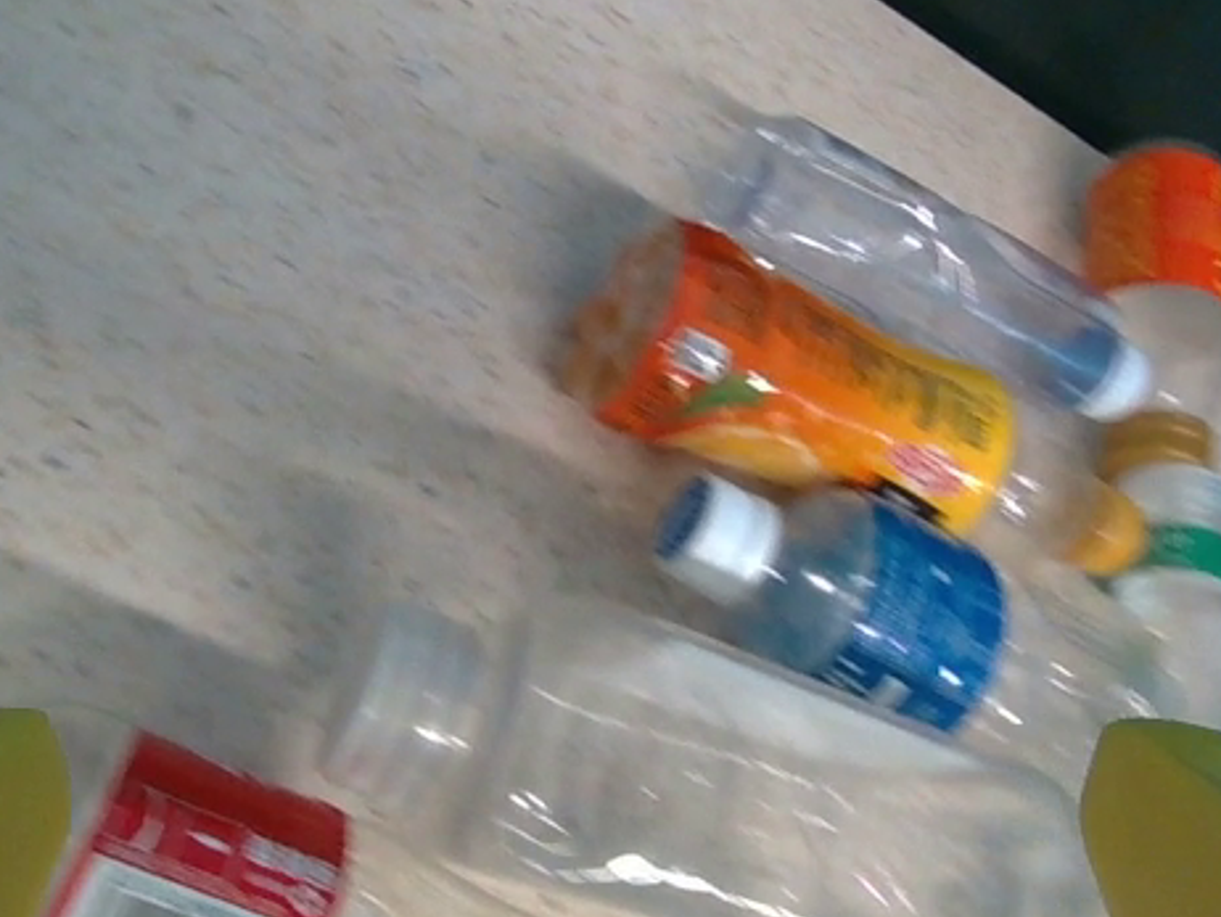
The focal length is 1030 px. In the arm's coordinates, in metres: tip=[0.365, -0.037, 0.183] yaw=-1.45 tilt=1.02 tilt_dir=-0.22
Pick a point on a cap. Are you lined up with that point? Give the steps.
Cap: pixel (720, 535)
Going straight down, the gripper lands at: (277, 829)
Error right in the image ≈ 0.110 m
Error up in the image ≈ 0.075 m
Image right, in the arm's axes = (cos(yaw), sin(yaw)) = (cos(-1.45), sin(-1.45)) = (0.121, -0.993)
Image up, in the arm's axes = (-sin(yaw), cos(yaw)) = (0.993, 0.121)
Move = error right * image right + error up * image up = 0.110 * (0.121, -0.993) + 0.075 * (0.993, 0.121) = (0.088, -0.100) m
Target = tip + move = (0.365, -0.037) + (0.088, -0.100) = (0.453, -0.137) m
Distance to move = sqrt(0.088^2 + (-0.100)^2) = 0.133 m
Lined up (within 0.02 m)? 0.133 >= 0.02, so no
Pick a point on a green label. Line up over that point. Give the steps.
Green label: pixel (1187, 548)
Going straight down, the gripper lands at: (277, 829)
Error right in the image ≈ 0.309 m
Error up in the image ≈ 0.099 m
Image right, in the arm's axes = (cos(yaw), sin(yaw)) = (cos(-1.45), sin(-1.45)) = (0.121, -0.993)
Image up, in the arm's axes = (-sin(yaw), cos(yaw)) = (0.993, 0.121)
Move = error right * image right + error up * image up = 0.309 * (0.121, -0.993) + 0.099 * (0.993, 0.121) = (0.136, -0.295) m
Target = tip + move = (0.365, -0.037) + (0.136, -0.295) = (0.501, -0.332) m
Distance to move = sqrt(0.136^2 + (-0.295)^2) = 0.325 m
Lined up to begin with (within 0.02 m)? 0.325 >= 0.02, so no
